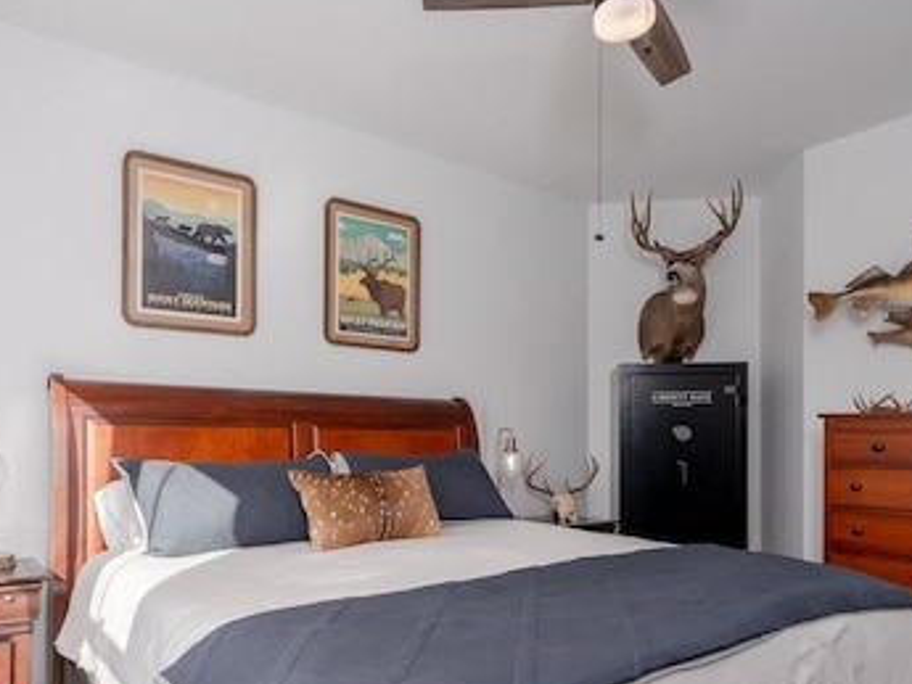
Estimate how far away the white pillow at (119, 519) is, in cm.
268.9
